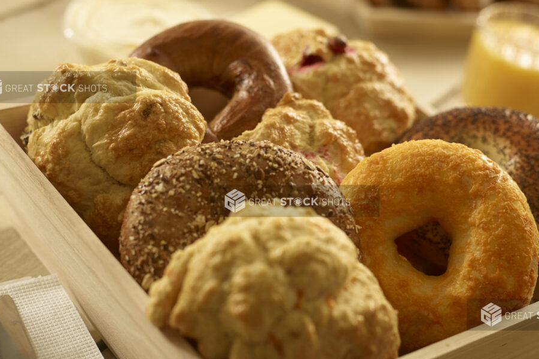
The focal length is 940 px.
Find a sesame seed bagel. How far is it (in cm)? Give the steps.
Position in the image: (206, 198)
Edge pixels: (124, 224), (324, 172)
Size in pixels = √((324 - 124)² + (224 - 172)²) = 207 px
Physical size ≈ 8.6 cm
Depth = focal length × physical size / size in pixels = 940 × 8.6 / 207 = 39.1 cm
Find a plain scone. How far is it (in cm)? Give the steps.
Position in the image: (277, 304)
Edge pixels: (158, 280), (397, 332)
Size in pixels = √((397 - 158)² + (332 - 280)²) = 245 px
Physical size ≈ 9.0 cm
Depth = focal length × physical size / size in pixels = 940 × 9.0 / 245 = 34.5 cm
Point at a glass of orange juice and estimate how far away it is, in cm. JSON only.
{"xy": [521, 58], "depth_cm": 64.6}
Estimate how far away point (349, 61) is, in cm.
51.0
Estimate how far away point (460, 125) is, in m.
0.49
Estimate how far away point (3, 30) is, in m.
0.65
